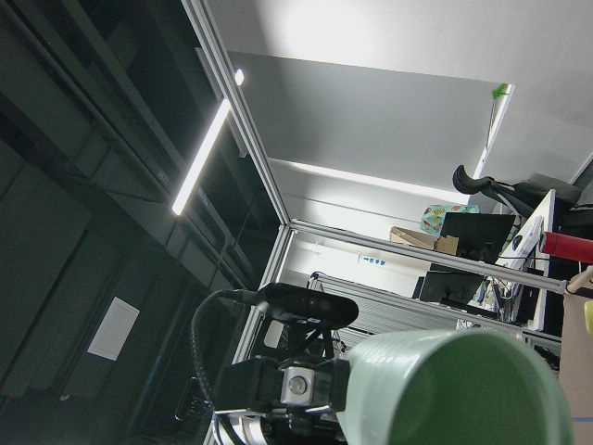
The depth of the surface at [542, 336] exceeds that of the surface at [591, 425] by 84.7 cm.
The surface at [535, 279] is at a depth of 133.6 cm.
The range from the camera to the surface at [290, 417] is 26.3 cm.
